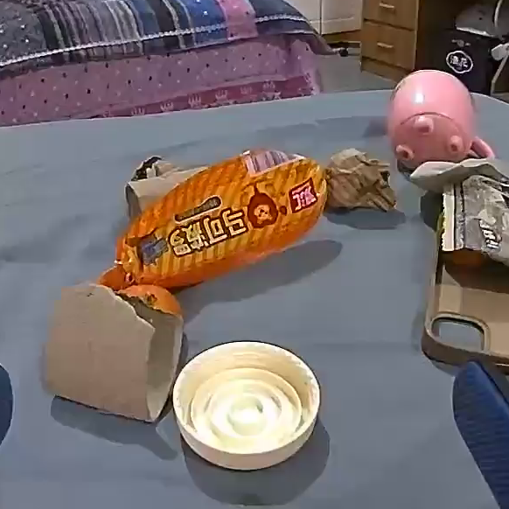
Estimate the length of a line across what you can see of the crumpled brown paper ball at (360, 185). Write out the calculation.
True size ≈ 4.3 cm
Edges: (360, 150), (360, 209)
Size in the image = 209 - 150 = 59 px
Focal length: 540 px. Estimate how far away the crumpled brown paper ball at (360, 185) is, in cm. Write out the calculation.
Depth = focal length * true size / size in the image = 540 * 4.3 / 59 = 39.4 cm
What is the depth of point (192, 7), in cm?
128.3
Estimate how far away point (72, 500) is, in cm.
19.1
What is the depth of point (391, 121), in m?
0.43
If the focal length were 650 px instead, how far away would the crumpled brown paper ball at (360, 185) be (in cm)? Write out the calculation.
Depth = focal length * true size / size in the image = 650 * 4.3 / 59 = 47.4 cm
